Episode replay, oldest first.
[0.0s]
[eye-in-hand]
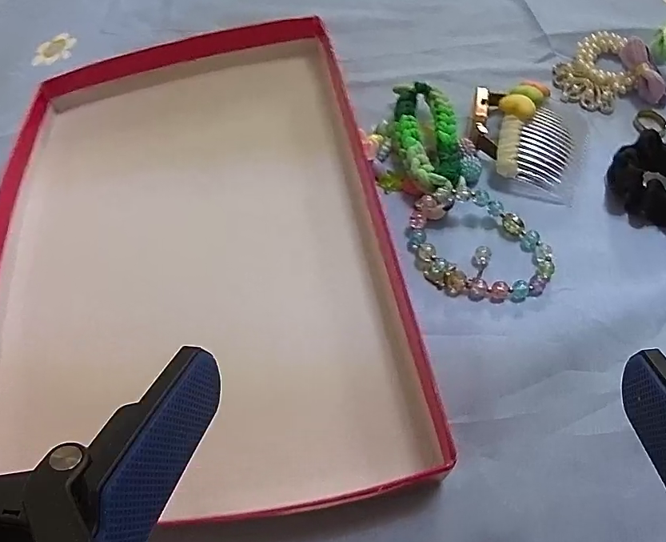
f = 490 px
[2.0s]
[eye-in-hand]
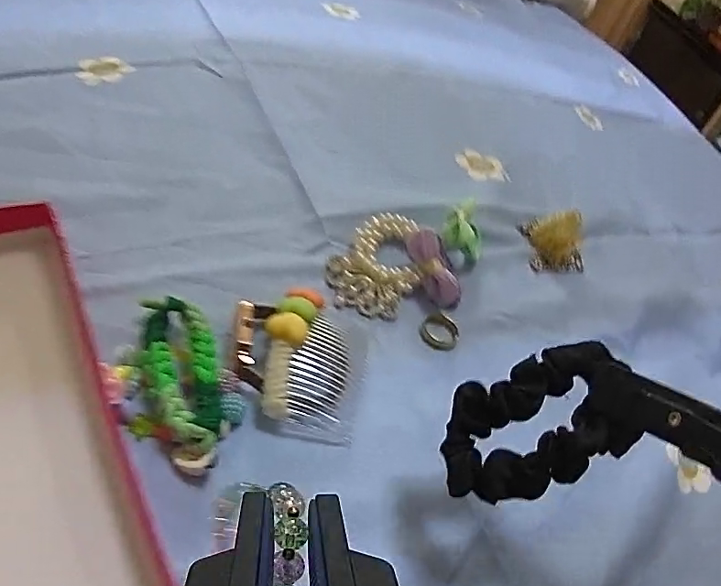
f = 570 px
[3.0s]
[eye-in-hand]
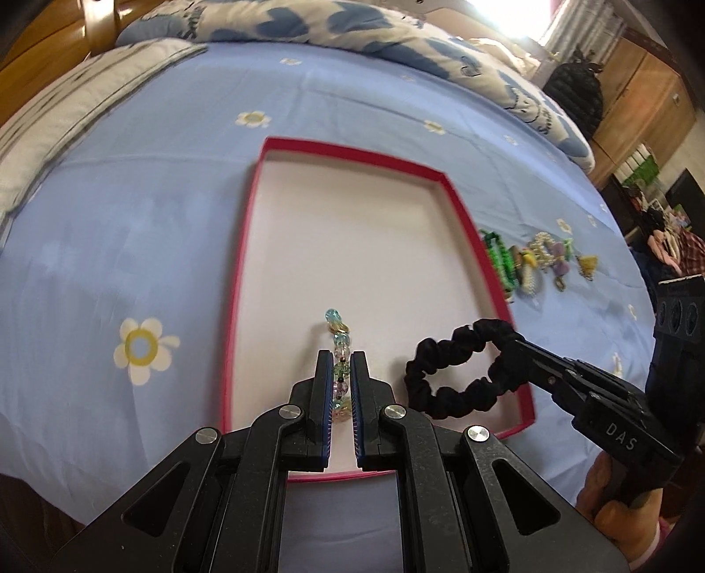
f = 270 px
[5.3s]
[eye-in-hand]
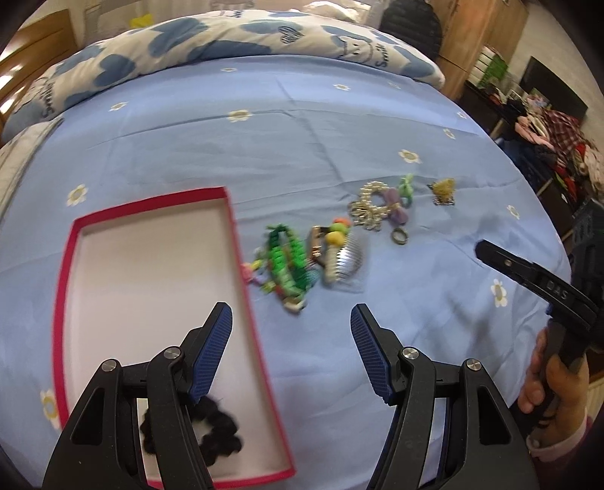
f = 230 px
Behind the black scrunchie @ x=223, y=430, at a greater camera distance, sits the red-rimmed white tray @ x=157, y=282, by 7.7 centimetres.
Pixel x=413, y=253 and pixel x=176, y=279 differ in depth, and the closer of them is pixel x=176, y=279.
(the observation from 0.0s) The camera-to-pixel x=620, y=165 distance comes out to 22.6 centimetres.
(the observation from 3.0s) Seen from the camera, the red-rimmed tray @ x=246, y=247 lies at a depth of 19.5 centimetres.
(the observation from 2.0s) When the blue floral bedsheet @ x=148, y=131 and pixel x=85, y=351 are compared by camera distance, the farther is the blue floral bedsheet @ x=148, y=131.
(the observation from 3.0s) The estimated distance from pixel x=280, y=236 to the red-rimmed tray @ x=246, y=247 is 3.1 centimetres.
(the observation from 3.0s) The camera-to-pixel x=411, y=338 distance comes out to 19.5 centimetres.
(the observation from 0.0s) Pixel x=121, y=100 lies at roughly 31.2 centimetres from the camera.
